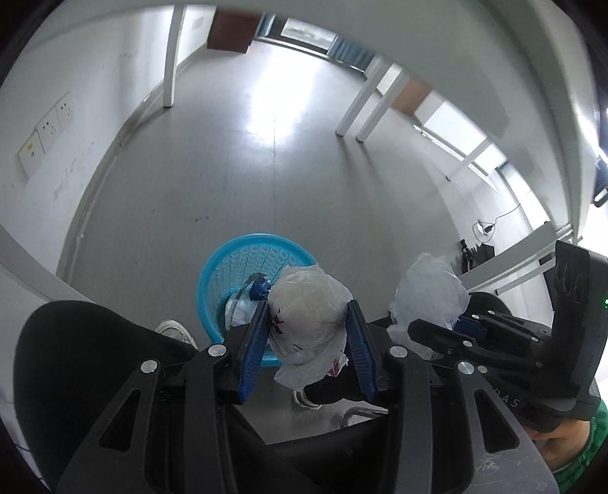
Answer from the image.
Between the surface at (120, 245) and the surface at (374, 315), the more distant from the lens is the surface at (374, 315).
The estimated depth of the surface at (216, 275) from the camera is 45.4cm.
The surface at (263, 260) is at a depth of 54.4cm.
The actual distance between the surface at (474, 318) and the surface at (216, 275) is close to 44.4cm.
